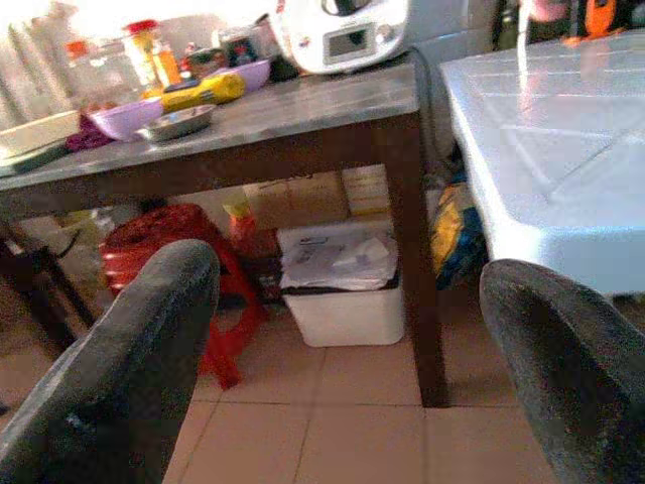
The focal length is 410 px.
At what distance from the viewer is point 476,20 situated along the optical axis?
105.5cm

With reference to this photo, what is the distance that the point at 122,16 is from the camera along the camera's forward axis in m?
1.243

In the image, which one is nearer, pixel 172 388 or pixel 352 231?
pixel 172 388

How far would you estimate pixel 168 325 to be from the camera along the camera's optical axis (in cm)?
7.0

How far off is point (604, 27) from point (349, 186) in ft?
2.235

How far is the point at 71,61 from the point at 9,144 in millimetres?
614

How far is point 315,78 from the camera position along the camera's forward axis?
1.002m

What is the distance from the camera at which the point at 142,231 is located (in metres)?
1.058

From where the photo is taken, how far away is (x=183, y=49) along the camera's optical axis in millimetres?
1263

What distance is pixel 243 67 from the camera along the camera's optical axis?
108.9 cm

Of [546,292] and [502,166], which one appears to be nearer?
[546,292]

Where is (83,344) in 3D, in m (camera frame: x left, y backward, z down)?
(0.037, -0.062, 0.016)

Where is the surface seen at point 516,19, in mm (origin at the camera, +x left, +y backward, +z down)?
(-371, -786, -427)

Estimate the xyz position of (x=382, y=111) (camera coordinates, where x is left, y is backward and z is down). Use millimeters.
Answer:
(-81, -579, -182)

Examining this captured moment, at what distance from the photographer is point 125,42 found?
1223mm

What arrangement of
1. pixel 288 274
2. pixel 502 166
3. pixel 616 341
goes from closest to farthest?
1. pixel 616 341
2. pixel 502 166
3. pixel 288 274

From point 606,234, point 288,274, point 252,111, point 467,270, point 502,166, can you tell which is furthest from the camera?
point 288,274

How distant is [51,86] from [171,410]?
1666mm

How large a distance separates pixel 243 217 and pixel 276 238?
12.9cm

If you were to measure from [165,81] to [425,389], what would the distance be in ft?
3.442

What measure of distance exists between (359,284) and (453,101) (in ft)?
1.877

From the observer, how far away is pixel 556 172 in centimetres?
26.4
